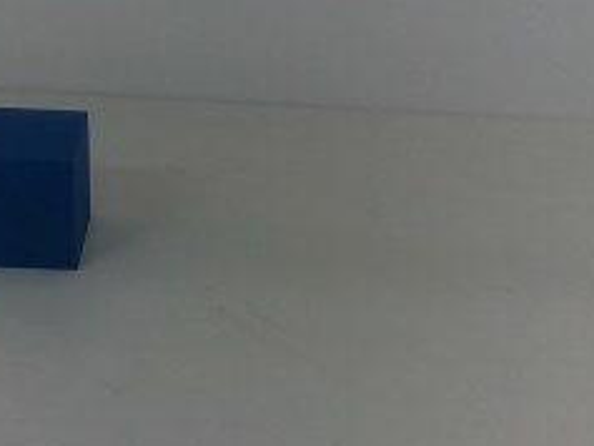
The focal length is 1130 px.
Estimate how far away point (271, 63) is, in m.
0.64
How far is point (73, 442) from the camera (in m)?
0.38
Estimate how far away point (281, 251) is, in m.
0.49
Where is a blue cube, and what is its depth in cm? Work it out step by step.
Location: (18, 151)
Edges: (15, 267), (21, 109)
Size in pixels = √((21 − 15)² + (267 − 109)²) = 158 px
Real size ≈ 6.8 cm
Depth = focal length × real size / size in pixels = 1130 × 6.8 / 158 = 48.6 cm
